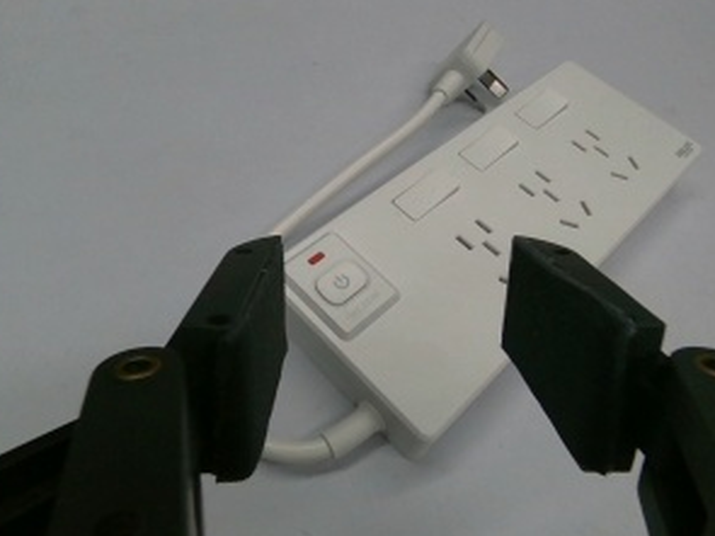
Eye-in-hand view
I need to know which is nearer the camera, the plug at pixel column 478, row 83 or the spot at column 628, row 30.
The plug at pixel column 478, row 83.

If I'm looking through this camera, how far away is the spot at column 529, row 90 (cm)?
It's about 27.0 centimeters away.

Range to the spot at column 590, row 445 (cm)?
About 8.2 centimeters.

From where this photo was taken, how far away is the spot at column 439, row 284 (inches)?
Its depth is about 7.9 inches.

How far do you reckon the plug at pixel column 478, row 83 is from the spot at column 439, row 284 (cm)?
approx 14.2 centimeters

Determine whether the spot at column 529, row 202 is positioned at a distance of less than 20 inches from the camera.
yes

